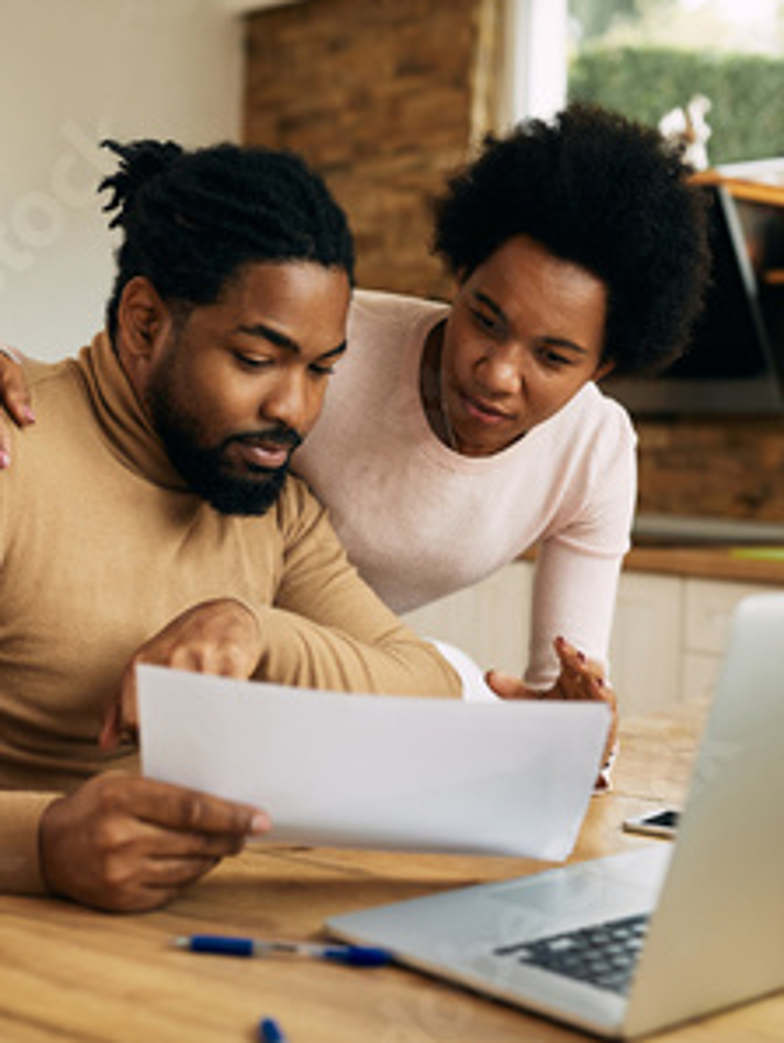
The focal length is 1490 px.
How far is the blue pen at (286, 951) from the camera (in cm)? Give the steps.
Opposite edges: (176, 941), (397, 959)
Actual size across the line of sight ~ 12.7 cm
Apparent size = sqrt((397 - 176)**2 + (959 - 941)**2) = 222 px
Distance = focal length * actual size / apparent size = 1490 * 12.7 / 222 = 85.2 cm
